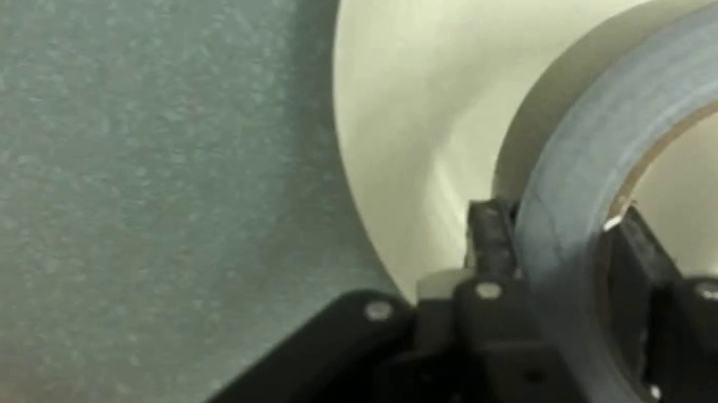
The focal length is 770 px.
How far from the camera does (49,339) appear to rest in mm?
374

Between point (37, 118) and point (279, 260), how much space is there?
0.12 metres

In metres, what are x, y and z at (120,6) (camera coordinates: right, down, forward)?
(-0.096, -0.079, 0.312)

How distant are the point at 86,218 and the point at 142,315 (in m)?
0.05

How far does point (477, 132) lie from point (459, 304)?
0.544 ft

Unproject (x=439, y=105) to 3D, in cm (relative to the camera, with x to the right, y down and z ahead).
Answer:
(3.0, -3.5, 27.9)

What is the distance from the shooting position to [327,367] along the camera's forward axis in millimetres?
108

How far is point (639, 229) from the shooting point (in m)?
0.15

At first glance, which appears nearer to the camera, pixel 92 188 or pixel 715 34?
pixel 715 34

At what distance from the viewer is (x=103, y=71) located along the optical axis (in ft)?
1.06

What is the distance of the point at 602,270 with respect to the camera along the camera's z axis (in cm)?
15.3

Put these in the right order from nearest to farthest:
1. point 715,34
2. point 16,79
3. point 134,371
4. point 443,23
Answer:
point 715,34 < point 443,23 < point 16,79 < point 134,371

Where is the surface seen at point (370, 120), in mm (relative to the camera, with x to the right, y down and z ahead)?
(4, -29, 270)

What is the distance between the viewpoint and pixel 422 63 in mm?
273

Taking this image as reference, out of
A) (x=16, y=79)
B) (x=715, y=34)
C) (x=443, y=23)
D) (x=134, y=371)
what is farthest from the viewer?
(x=134, y=371)

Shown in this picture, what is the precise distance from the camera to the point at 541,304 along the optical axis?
6.09 inches

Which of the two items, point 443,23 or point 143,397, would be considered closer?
point 443,23

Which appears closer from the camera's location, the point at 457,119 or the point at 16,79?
the point at 457,119

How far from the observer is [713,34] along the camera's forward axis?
5.62 inches

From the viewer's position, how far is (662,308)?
4.98 inches

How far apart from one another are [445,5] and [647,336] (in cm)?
16.4

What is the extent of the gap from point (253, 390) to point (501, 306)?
42mm

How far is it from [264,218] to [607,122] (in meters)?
0.20
